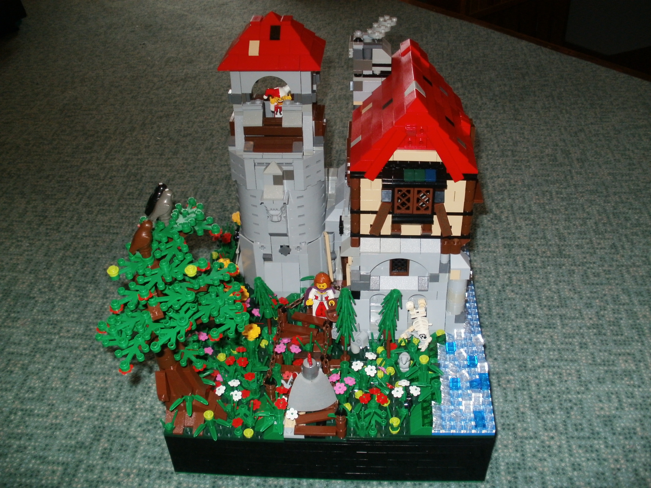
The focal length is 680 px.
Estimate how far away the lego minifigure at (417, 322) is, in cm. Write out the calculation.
Edge pixels: (421, 297), (423, 351)
True size ~ 4.6 cm
Apparent size = sqrt((423 - 421)**2 + (351 - 297)**2) = 54 px
Depth = focal length * true size / apparent size = 680 * 4.6 / 54 = 57.9 cm
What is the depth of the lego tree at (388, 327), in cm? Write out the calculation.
Edge pixels: (400, 291), (386, 356)
True size ~ 5.4 cm
Apparent size = sqrt((400 - 386)**2 + (356 - 291)**2) = 66 px
Depth = focal length * true size / apparent size = 680 * 5.4 / 66 = 55.6 cm
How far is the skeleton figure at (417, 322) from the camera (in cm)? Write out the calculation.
Edge pixels: (421, 297), (423, 351)
True size ~ 4.6 cm
Apparent size = sqrt((423 - 421)**2 + (351 - 297)**2) = 54 px
Depth = focal length * true size / apparent size = 680 * 4.6 / 54 = 57.9 cm
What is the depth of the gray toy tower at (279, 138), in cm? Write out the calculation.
Edge pixels: (274, 12), (277, 295)
True size ~ 25.2 cm
Apparent size = sqrt((277 - 274)**2 + (295 - 12)**2) = 283 px
Depth = focal length * true size / apparent size = 680 * 25.2 / 283 = 60.6 cm
